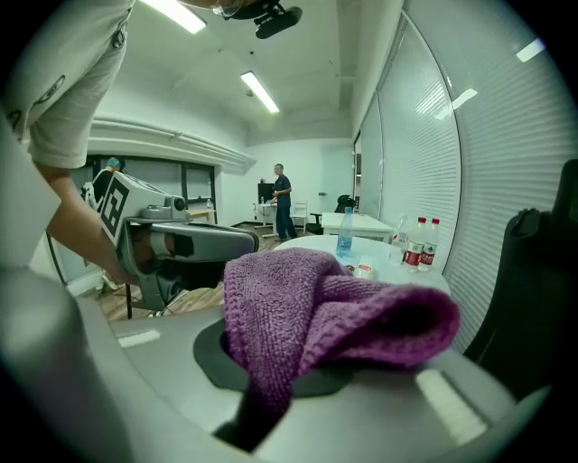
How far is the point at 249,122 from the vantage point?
142.54 inches

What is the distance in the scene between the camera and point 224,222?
3597mm

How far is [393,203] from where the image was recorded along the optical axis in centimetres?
114.4

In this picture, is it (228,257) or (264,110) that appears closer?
(228,257)

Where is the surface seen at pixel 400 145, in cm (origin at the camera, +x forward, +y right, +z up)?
(91.1, 104.6, 74.2)

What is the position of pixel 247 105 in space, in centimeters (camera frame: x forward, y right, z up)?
(273.8, -99.6, 311.6)

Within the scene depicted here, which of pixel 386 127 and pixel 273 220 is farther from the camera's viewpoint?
pixel 273 220

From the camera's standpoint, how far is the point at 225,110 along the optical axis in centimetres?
270.8

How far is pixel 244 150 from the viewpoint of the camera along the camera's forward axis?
375.5cm

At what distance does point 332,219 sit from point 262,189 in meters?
2.265

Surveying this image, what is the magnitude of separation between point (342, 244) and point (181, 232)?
0.627 metres

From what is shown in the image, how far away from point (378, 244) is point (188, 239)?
97.7 centimetres

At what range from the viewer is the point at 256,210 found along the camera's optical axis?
397.0 centimetres

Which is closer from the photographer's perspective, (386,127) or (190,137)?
(386,127)

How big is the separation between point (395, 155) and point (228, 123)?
12.483 ft

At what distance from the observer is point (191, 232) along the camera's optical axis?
0.100m

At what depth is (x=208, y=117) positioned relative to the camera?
2.322m

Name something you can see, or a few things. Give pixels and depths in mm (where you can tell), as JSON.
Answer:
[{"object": "cloth", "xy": [325, 312]}, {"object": "grey bar", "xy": [190, 242], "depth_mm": 100}]
